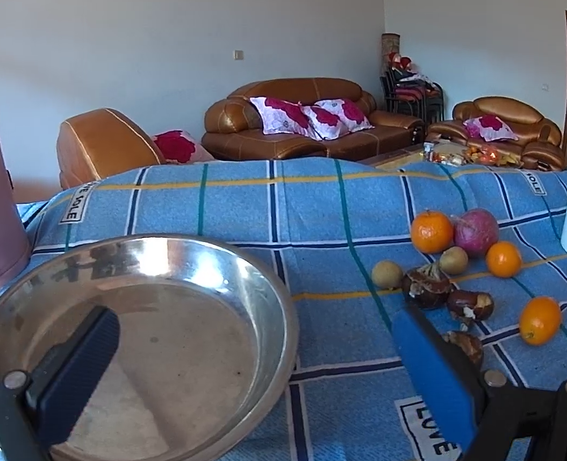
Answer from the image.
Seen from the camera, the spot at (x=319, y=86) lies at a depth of 3004 millimetres.
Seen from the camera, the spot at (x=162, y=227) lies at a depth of 334 millimetres.
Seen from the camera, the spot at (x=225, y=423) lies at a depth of 163 millimetres.
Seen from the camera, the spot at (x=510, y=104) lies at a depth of 2836 millimetres.
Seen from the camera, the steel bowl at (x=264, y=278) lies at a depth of 237 millimetres.
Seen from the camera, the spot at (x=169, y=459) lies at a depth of 137 millimetres.
